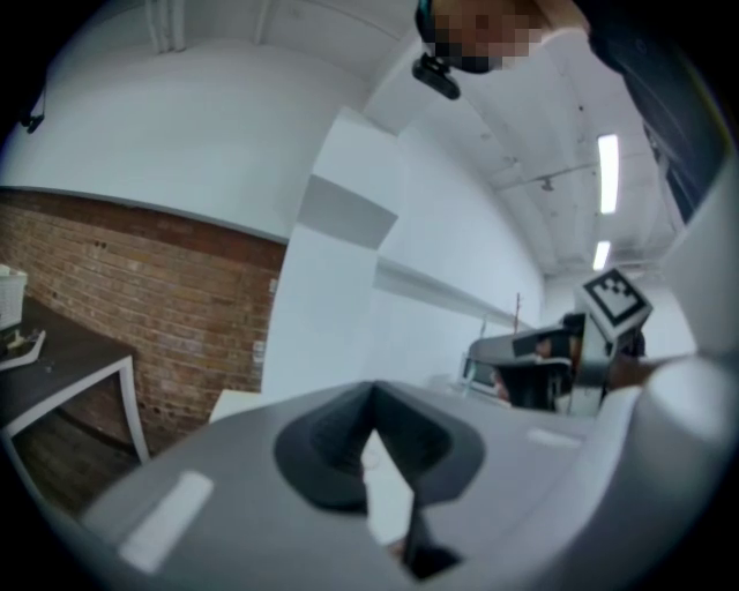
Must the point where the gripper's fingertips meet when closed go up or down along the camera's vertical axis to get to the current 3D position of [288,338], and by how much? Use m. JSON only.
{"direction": "down", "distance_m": 0.118}

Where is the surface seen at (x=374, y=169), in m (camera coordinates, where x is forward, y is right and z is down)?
(0.675, 0.018, -0.560)

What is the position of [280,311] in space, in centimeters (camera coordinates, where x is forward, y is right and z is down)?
(62.2, -34.7, 6.2)

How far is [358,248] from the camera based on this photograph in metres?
0.80

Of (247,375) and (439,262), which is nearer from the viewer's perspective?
(247,375)

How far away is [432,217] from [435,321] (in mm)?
795

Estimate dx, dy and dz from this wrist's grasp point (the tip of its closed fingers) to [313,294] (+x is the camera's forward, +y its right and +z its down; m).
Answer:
(0.577, -0.240, -0.053)

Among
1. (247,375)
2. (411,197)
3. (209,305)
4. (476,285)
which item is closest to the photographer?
(209,305)

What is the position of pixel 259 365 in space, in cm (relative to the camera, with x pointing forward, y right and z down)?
(72.3, -53.6, 34.1)

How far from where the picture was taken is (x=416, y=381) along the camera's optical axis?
1222 mm

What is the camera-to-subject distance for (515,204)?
217.1cm

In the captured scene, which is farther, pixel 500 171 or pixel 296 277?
pixel 500 171

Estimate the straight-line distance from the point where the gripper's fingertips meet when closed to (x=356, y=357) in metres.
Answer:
0.70

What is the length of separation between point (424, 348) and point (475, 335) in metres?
0.82

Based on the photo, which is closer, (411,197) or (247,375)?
(247,375)

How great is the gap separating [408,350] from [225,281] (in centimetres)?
115.4

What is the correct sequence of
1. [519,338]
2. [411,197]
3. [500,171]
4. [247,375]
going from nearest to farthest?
[519,338]
[247,375]
[411,197]
[500,171]

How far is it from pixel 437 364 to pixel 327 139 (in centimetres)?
162.2

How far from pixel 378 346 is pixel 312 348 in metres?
0.48

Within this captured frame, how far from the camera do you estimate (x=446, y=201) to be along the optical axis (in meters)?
1.28

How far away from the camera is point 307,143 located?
0.73m

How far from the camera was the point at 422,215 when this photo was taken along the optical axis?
1097mm

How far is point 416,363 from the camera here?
1.22 m

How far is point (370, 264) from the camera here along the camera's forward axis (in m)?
0.82

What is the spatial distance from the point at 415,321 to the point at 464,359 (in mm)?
503

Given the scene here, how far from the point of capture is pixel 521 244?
2.54m

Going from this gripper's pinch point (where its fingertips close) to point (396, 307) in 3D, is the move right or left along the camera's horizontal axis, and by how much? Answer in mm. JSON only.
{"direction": "right", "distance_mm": 163}
